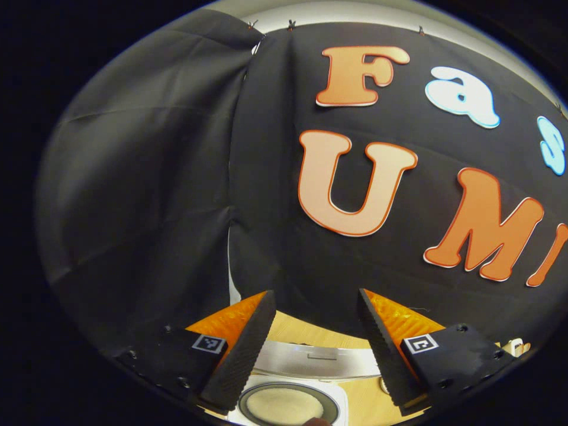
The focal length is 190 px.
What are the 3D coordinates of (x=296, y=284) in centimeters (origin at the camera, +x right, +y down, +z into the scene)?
(4.0, 32.2, 69.8)

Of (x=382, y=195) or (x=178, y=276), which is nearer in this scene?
(x=382, y=195)

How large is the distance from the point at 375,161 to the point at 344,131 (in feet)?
0.426

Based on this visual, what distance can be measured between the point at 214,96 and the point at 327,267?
76.5 centimetres

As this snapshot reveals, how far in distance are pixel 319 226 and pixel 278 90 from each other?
0.565 metres

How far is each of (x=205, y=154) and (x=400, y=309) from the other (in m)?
0.659

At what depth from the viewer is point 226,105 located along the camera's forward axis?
22.36 inches

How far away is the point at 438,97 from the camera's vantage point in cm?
28.1

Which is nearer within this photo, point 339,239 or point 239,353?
point 239,353

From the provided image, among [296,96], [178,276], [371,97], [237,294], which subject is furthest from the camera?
[237,294]

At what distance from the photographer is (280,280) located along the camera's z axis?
0.759m

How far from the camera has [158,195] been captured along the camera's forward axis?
1.512 ft

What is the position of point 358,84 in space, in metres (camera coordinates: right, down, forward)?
(0.192, -0.422, 0.394)

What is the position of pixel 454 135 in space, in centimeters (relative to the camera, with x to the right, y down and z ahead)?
(40.7, -22.9, 28.5)

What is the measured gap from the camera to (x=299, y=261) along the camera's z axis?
0.653 metres

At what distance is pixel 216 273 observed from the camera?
2.499ft

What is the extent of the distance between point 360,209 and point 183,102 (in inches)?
25.03

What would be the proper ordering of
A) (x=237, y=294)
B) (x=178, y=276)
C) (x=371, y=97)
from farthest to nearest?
1. (x=237, y=294)
2. (x=178, y=276)
3. (x=371, y=97)

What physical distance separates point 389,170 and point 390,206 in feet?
0.341

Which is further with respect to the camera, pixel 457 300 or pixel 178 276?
pixel 178 276

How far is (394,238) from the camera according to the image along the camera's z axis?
0.428m

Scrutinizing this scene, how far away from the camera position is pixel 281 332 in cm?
52.6

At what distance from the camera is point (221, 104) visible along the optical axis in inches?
21.58
